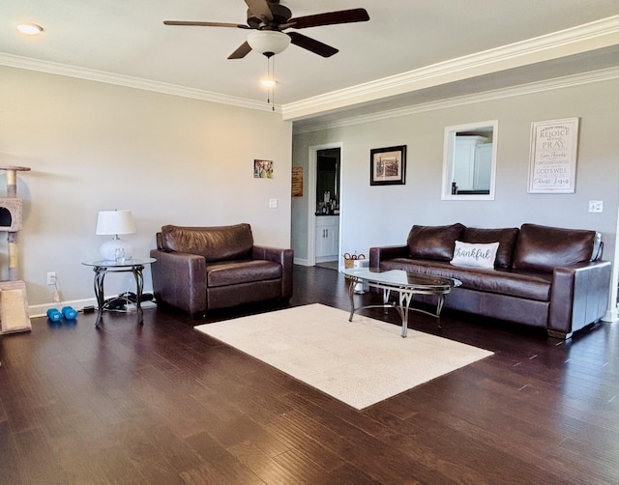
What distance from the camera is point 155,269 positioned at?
455 centimetres

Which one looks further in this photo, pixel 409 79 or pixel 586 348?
pixel 409 79

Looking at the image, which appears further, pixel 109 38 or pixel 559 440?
pixel 109 38

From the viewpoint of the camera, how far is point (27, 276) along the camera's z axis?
4109 mm

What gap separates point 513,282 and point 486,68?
1928 millimetres

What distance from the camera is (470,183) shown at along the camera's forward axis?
6.88 m

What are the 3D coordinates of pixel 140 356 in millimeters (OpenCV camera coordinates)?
(-1219, 821, 3078)

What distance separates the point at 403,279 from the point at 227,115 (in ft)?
10.3

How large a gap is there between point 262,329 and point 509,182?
328 centimetres

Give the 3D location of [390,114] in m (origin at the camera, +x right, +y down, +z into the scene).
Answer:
(1.14, -1.82, 6.04)

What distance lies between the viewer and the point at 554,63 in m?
3.55

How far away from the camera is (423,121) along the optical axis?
569 centimetres

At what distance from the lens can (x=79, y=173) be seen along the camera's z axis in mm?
4324

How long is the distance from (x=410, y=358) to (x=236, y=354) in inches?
49.6

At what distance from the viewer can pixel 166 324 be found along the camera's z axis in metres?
3.91

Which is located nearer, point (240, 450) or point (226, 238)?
point (240, 450)

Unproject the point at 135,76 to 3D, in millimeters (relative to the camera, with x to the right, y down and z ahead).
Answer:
(-1838, -1756, 4512)

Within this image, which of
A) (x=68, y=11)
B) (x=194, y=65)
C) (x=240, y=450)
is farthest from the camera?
(x=194, y=65)

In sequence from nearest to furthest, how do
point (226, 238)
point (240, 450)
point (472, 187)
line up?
point (240, 450) < point (226, 238) < point (472, 187)

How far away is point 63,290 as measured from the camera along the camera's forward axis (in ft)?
14.1

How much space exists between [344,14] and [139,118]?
3056 mm

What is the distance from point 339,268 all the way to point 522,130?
10.8 ft

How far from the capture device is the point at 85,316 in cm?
417
